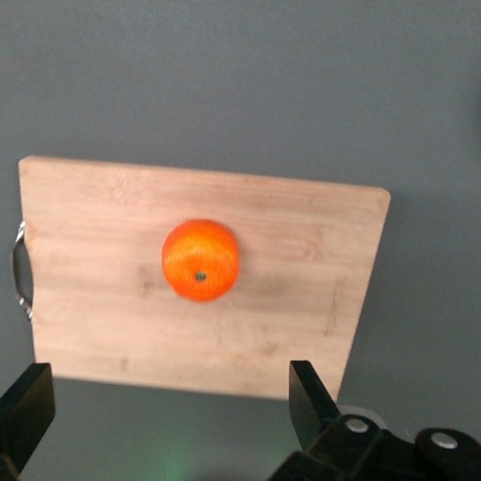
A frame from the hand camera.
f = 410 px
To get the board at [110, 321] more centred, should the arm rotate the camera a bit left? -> Yes
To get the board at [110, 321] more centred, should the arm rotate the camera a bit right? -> No
